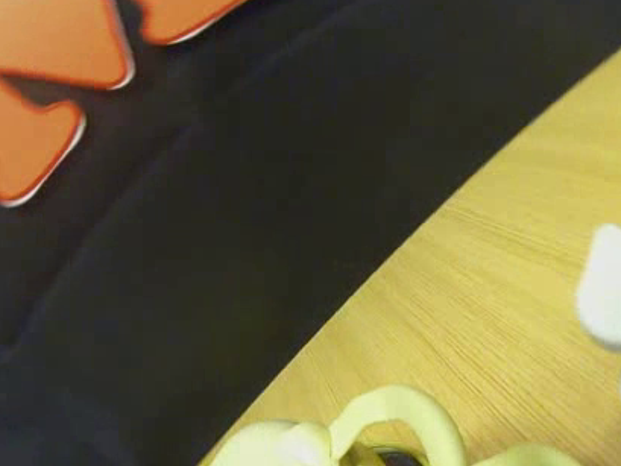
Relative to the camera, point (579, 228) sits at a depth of 44.4 centimetres.
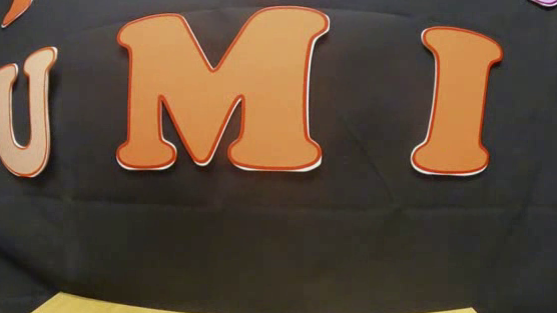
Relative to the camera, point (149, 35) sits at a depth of 48.7 centimetres.
